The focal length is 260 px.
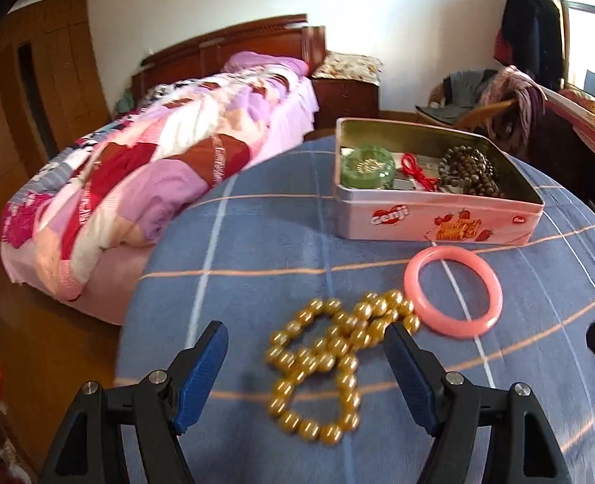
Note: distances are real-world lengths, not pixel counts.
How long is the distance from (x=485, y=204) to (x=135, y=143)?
2.791 ft

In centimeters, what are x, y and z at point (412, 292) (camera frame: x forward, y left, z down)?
(15.3, -7.4, 3.2)

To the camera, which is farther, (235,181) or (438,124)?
(438,124)

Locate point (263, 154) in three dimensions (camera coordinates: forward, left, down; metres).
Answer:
(0.832, 0.114, -0.293)

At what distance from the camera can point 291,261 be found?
0.189 meters

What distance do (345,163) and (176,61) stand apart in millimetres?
2625

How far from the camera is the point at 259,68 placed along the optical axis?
1477 millimetres

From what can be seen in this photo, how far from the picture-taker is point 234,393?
11.9 centimetres

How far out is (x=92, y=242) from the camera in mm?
435

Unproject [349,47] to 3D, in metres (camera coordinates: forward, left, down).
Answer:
(1.761, -0.434, -1.719)

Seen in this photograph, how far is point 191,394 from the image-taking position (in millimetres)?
68

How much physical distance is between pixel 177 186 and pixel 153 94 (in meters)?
1.998

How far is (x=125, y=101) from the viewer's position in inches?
81.45

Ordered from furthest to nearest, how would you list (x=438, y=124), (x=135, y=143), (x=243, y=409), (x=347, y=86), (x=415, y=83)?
1. (x=415, y=83)
2. (x=347, y=86)
3. (x=438, y=124)
4. (x=135, y=143)
5. (x=243, y=409)

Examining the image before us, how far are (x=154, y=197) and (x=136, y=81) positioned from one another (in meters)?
2.674

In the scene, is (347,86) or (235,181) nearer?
(235,181)

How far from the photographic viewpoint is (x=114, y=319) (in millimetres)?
670

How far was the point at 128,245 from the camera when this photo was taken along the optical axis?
459mm

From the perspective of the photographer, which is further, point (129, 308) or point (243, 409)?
point (129, 308)

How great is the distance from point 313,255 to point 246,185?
116 mm

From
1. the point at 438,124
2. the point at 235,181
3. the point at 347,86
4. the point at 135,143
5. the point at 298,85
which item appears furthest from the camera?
the point at 347,86

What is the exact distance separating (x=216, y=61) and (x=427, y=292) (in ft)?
8.164

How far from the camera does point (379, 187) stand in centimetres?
21.8
